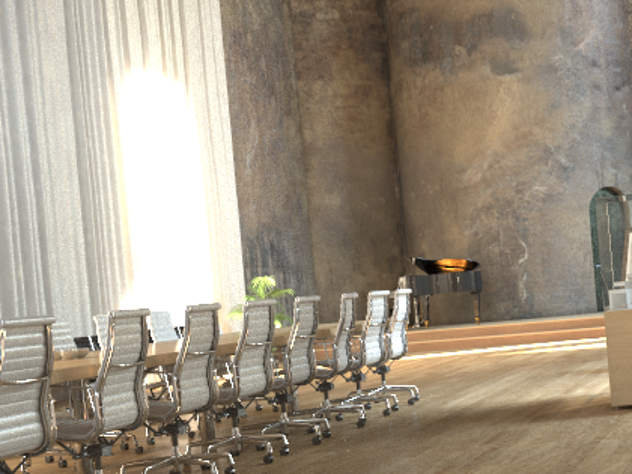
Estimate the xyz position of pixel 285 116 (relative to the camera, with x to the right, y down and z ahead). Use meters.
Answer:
(-0.56, -2.22, 24.97)

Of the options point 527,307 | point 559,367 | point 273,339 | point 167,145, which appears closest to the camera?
point 273,339

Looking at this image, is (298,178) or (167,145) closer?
(167,145)

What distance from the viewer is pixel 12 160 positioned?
15.6 meters

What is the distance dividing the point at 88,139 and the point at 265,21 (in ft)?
26.2

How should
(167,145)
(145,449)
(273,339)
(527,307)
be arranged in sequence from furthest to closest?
(527,307), (167,145), (145,449), (273,339)

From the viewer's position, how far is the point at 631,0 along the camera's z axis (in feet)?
9.31

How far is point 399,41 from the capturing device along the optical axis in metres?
25.9

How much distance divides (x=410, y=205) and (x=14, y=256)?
468 inches

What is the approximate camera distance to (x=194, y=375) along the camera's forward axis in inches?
298

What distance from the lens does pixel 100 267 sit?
17164 mm

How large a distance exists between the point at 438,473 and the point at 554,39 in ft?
59.8

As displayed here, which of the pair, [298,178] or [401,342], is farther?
[298,178]

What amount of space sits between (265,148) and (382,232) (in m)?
3.63

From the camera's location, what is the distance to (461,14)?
2462 centimetres

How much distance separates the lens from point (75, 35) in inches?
682

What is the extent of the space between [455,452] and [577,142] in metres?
17.0

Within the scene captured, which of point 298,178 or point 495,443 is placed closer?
point 495,443

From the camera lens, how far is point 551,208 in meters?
24.1

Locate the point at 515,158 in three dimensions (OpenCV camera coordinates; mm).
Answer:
(3636, -1410, 24171)

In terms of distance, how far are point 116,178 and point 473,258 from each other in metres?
8.77

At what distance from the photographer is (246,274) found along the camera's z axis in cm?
2232

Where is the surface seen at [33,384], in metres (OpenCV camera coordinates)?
(-1.25, 0.66, 5.89)
